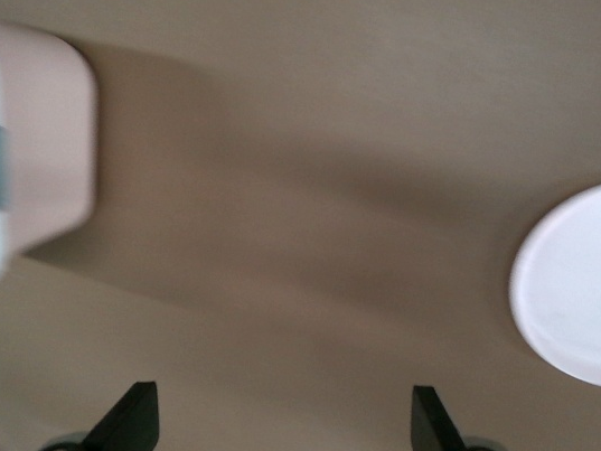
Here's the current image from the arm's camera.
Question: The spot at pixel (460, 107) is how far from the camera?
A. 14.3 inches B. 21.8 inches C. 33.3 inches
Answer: A

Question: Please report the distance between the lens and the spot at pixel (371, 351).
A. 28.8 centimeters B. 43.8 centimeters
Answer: B

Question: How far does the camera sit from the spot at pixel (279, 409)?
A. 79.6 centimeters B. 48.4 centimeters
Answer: B

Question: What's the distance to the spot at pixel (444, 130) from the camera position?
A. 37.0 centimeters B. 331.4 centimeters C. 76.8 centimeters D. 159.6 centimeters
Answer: A

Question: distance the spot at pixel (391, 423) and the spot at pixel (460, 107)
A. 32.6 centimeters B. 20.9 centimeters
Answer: A

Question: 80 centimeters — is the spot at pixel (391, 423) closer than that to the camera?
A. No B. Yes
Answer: B

